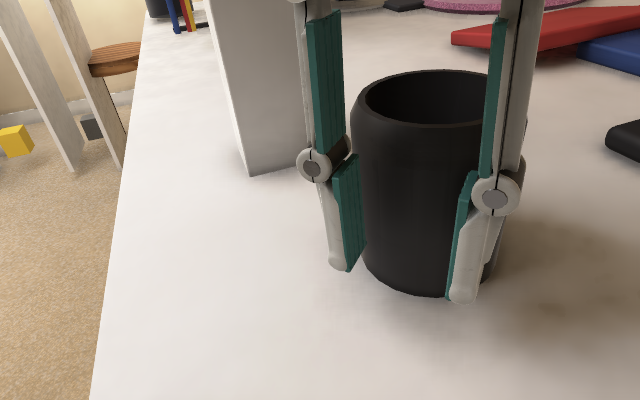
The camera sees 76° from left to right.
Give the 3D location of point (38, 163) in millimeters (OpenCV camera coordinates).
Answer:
(-1499, -194, 2192)

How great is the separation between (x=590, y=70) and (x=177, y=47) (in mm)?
732

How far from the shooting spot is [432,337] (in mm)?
225

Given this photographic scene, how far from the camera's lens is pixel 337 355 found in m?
0.22

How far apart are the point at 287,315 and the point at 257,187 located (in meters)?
0.15

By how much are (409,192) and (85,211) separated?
1866 mm

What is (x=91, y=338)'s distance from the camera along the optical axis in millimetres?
1188

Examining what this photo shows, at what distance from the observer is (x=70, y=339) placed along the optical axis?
1.19 metres

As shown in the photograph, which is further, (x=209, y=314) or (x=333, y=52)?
(x=209, y=314)

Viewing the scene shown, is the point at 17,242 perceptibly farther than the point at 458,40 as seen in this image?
Yes

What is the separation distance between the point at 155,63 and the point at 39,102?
4.514 feet

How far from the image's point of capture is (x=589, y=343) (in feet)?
0.70

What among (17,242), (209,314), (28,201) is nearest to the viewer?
(209,314)

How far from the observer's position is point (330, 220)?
19.7 cm

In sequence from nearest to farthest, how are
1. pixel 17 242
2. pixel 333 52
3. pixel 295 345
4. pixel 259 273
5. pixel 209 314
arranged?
1. pixel 333 52
2. pixel 295 345
3. pixel 209 314
4. pixel 259 273
5. pixel 17 242

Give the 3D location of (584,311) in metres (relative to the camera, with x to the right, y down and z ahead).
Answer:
(0.147, 0.062, 0.229)

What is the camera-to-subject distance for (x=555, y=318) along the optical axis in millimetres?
227

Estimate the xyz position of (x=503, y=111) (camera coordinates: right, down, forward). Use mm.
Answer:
(60, -29, 134)

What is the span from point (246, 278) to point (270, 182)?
0.12 meters

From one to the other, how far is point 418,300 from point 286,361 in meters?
0.09

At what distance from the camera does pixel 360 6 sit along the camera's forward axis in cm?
93.9

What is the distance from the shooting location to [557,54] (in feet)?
1.91

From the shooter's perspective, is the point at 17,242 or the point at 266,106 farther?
the point at 17,242
